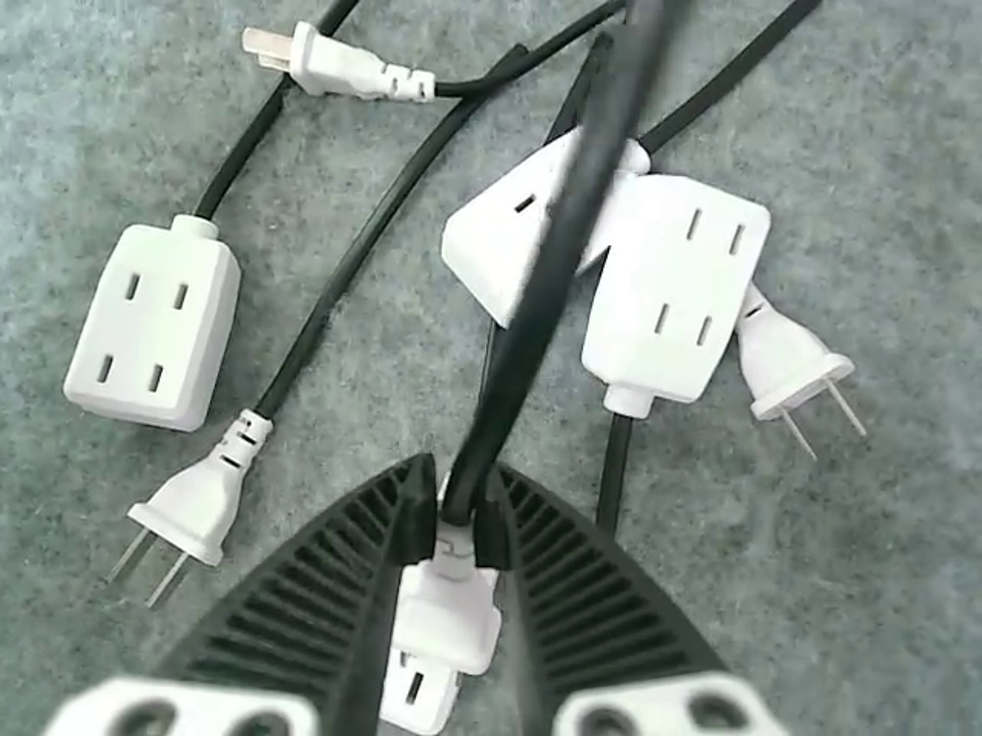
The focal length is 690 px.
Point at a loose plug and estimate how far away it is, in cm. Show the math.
Location: (786, 367)
Endpoints: (761, 418), (822, 341)
Size in pixels = sqrt((822 - 761)^2 + (418 - 341)^2) = 98 px
Real size: about 2.3 cm
Depth = focal length * real size / size in pixels = 690 * 2.3 / 98 = 16.2 cm
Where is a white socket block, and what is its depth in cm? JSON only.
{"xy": [418, 698], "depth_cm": 15.4}
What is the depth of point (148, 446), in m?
0.190
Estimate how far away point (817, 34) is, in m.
0.199
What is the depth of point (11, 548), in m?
0.188
